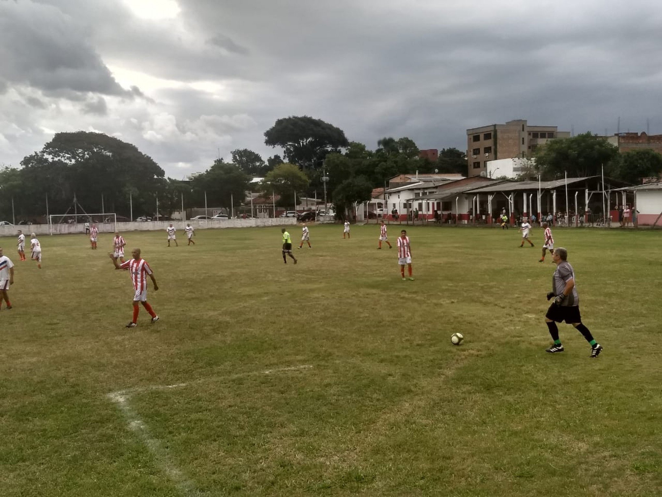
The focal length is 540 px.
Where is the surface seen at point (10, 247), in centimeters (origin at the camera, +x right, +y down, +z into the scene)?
(-2494, -9, 4169)

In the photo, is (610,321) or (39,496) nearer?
(39,496)

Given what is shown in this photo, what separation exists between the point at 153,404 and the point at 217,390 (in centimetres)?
93

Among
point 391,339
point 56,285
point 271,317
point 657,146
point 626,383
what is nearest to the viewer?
point 626,383

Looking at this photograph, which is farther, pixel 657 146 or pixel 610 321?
pixel 657 146

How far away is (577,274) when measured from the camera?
18.2 metres

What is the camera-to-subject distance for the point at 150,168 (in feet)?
259

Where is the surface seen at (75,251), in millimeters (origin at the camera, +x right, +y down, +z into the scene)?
(-16404, 219, 34344)

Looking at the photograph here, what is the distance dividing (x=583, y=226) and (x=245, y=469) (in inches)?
1844

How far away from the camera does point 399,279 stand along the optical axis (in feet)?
60.6

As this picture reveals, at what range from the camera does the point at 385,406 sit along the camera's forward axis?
23.4 ft

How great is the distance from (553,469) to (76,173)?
251 ft

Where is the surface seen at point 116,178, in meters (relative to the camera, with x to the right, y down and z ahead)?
(-29.87, -9.77, 74.44)

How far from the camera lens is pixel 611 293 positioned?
14.6 metres

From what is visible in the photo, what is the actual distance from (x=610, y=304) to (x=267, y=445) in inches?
415

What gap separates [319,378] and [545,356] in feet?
13.0

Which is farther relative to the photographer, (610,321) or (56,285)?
(56,285)

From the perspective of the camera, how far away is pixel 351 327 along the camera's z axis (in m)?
11.6

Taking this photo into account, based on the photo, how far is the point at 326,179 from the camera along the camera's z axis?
7962cm

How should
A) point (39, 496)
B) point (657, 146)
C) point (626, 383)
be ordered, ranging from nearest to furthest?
point (39, 496), point (626, 383), point (657, 146)

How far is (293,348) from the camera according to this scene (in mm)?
10023

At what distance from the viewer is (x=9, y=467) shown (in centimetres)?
564

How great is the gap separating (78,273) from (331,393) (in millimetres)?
18243
